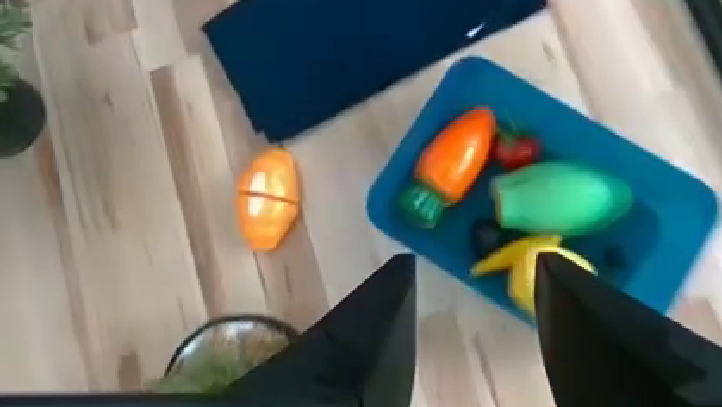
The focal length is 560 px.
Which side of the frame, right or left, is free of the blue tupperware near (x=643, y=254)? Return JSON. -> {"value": "left"}
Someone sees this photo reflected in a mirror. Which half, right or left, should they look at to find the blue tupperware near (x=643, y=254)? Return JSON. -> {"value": "left"}
